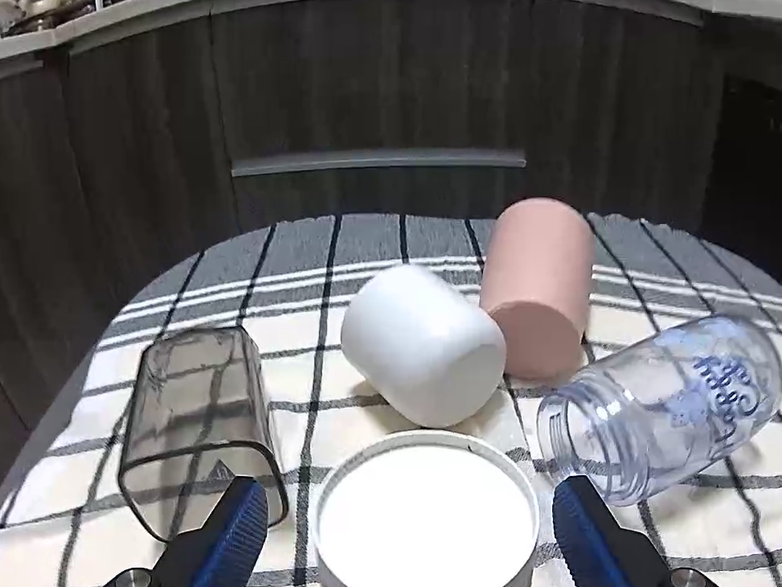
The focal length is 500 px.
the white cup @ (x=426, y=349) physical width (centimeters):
8.4
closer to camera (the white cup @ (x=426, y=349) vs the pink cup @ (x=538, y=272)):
white cup
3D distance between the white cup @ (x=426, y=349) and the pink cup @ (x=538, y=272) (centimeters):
8.9
